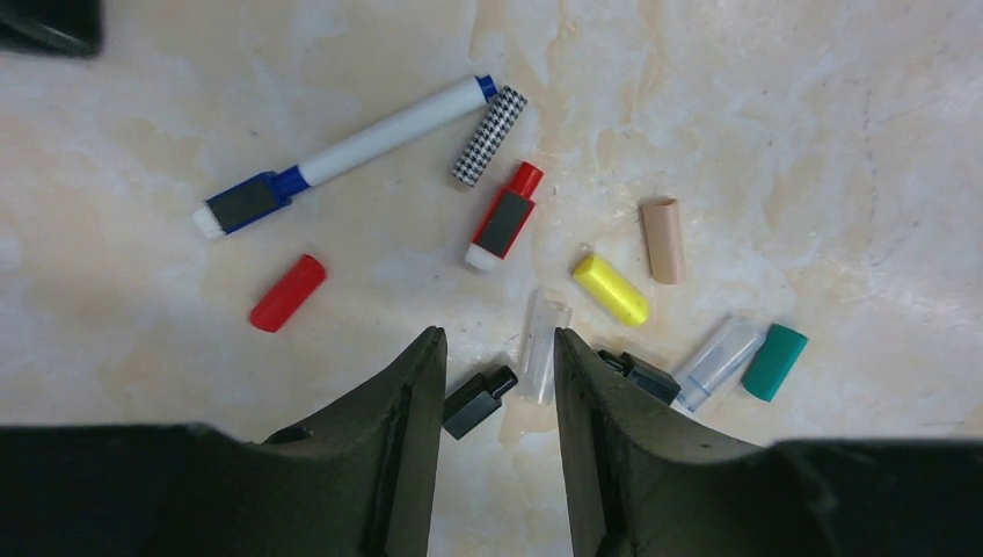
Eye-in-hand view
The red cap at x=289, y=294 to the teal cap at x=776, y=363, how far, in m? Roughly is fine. The distance is about 0.19 meters.
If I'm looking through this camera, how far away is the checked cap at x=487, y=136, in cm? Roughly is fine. Estimated at 17 centimeters.
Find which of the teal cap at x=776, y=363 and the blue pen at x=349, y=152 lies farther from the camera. The teal cap lies farther out.
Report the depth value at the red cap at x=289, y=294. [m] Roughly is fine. About 0.18 meters.
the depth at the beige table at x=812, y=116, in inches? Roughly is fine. That's 7 inches.
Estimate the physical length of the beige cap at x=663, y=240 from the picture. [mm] 31 millimeters.
